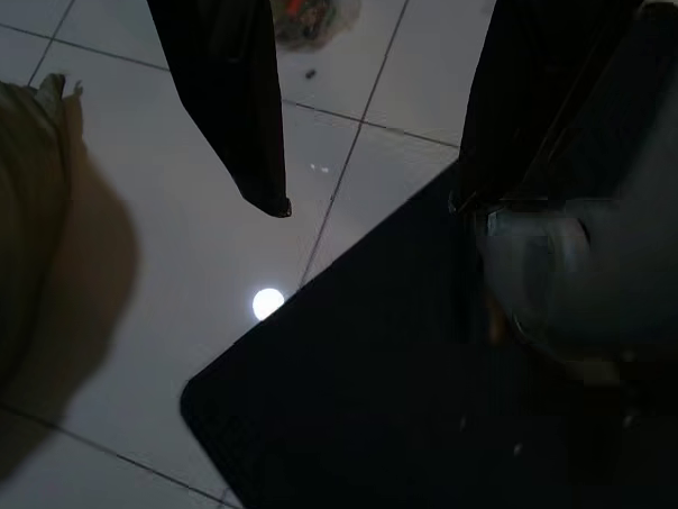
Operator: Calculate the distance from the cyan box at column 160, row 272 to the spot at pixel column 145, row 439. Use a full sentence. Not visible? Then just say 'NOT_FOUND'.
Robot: NOT_FOUND
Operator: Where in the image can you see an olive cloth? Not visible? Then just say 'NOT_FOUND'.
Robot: column 12, row 210
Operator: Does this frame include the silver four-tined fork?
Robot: Nope
